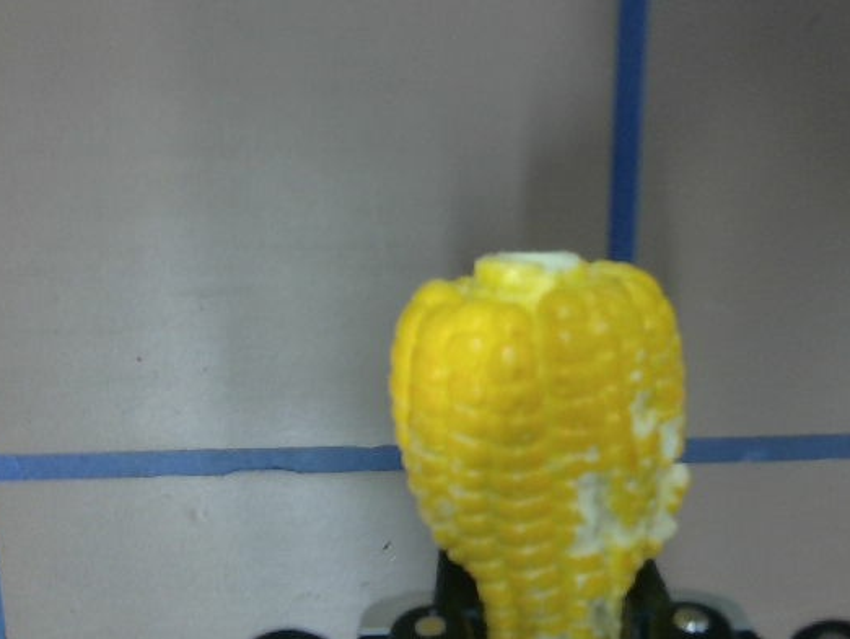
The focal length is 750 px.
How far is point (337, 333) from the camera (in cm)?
27.1
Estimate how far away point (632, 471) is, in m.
0.120
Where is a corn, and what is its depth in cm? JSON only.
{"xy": [536, 367], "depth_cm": 11.7}
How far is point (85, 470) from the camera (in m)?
0.276
